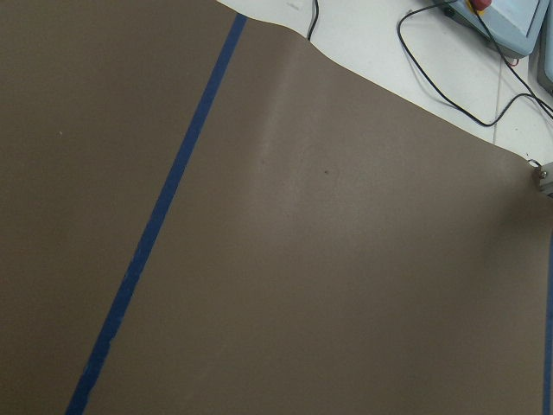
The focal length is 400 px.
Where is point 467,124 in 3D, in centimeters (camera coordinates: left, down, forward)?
(-28.2, -12.7, 59.3)

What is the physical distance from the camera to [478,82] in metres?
0.62

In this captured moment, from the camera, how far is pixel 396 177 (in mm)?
385

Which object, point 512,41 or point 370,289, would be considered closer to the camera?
point 370,289

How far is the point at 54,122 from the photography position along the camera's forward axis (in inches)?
11.38

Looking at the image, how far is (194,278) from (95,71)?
0.581ft

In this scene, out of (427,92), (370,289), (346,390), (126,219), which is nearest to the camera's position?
(126,219)

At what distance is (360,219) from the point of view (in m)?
0.36

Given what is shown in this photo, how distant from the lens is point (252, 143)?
1.118 ft

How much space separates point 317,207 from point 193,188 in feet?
0.35

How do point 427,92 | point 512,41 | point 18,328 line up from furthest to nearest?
1. point 512,41
2. point 427,92
3. point 18,328

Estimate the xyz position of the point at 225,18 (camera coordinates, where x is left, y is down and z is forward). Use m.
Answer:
(0.047, -0.173, 0.364)

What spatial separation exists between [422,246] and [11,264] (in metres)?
0.33

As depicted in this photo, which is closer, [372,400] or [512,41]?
[372,400]

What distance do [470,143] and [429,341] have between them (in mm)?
217

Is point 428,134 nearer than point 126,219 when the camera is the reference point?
No

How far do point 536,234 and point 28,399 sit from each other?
47.4 cm

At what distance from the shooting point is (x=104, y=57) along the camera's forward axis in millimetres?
315

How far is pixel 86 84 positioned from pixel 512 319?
0.43m

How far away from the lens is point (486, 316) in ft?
1.24

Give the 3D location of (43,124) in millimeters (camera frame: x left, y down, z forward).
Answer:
(166, -61, 286)

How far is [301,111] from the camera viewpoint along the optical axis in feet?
1.20

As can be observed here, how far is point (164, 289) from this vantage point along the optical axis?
0.28 metres
